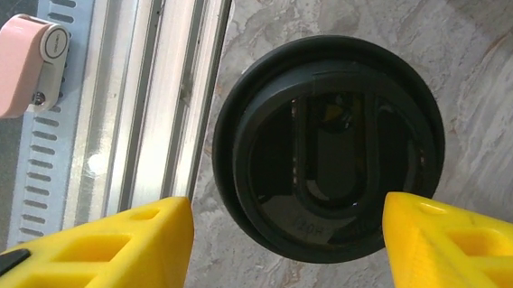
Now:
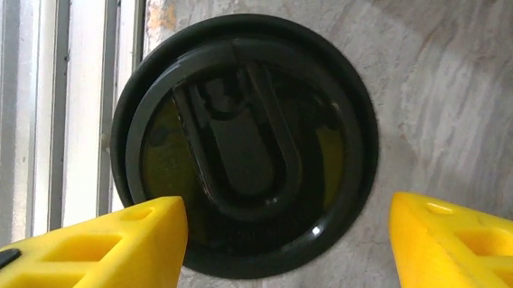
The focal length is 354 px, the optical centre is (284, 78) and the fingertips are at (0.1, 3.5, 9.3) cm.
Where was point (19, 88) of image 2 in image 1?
[118, 32]
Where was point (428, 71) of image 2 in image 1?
[489, 74]
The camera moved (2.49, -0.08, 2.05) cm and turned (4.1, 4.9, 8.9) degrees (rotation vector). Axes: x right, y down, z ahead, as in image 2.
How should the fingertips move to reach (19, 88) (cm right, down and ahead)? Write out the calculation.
In image 1: (118, 32)
Lens distortion: small
Without the rotation = (118, 32) rotated by (-4.1, -4.9, -8.9) degrees = (77, 86)
Parallax in x = 77 − 19 = 58 px
Pixels from centre = 77 − 284 = -207 px
Depth = (focal length × move right − pixels from centre × move ahead) ÷ parallax = (354 × 2.49 − (-207) × 2.05) ÷ 58 = (881.46 − (-424.35)) ÷ 58 = 1305.81 ÷ 58 = 22.5 cm
Right of the camera ≈ -17.1 cm
Down from the camera ≈ 0.6 cm
From the fingertips = (right, down, depth) − fingertips = (-17.1, 0.6, 22.5) − (0.1, 3.5, 9.3) = (-17.2, -2.9, 13.2) cm
Is that point where the fingertips would close? no
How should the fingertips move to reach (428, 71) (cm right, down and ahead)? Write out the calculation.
In image 1: (489, 74)
Lens distortion: small, but the shift is too small to rely on once the turn is undone
Depth ≈ 23.2 cm
Right of the camera = (x − centre x) × depth ÷ focal length = (428 − 284) × 23.2 ÷ 354 = 9.4 cm
Down from the camera = (y − centre y) × depth ÷ focal length = (71 − 78) × 23.2 ÷ 354 = -0.5 cm
From the fingertips = (right, down, depth) − fingertips = (9.4, -0.5, 23.2) − (0.1, 3.5, 9.3) = (9.3, -4.0, 13.9) cm
Is that point where the fingertips would close? no
